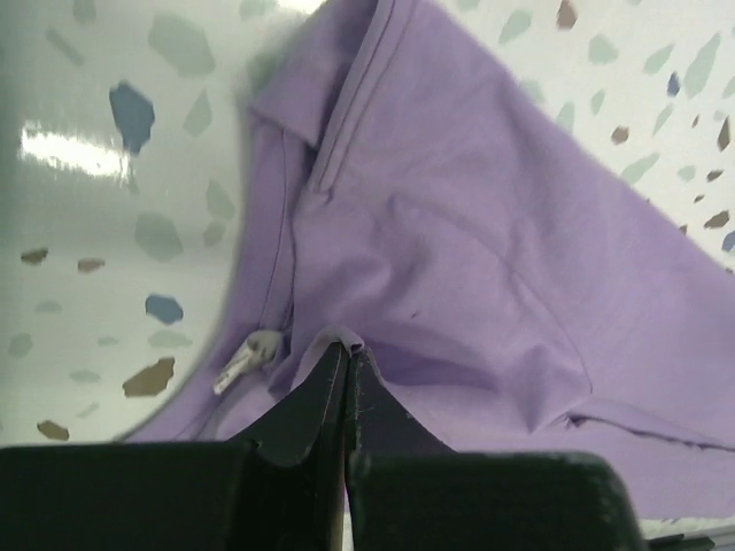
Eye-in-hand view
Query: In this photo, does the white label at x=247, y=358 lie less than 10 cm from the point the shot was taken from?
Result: no
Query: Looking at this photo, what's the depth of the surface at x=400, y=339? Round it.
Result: 22 cm
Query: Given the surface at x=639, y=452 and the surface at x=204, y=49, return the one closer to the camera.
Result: the surface at x=204, y=49
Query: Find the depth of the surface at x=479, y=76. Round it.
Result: 15 cm
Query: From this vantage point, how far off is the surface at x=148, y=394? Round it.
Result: 20 cm
